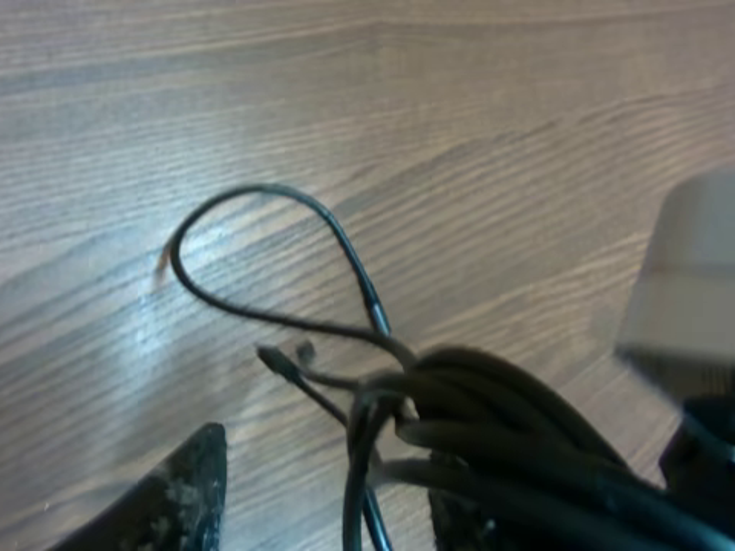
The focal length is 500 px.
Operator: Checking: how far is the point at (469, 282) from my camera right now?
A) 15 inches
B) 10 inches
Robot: A)
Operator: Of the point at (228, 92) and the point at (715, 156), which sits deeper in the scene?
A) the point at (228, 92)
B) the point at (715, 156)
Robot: B)
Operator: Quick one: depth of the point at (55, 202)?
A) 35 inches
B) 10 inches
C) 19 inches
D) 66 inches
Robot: B)
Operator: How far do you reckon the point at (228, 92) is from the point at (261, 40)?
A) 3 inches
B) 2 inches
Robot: B)
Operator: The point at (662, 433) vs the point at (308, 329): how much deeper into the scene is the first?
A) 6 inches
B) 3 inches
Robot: A)
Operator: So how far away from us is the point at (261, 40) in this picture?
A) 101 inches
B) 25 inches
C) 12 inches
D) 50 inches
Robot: C)
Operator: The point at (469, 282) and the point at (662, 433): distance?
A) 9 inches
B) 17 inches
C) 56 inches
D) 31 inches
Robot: A)
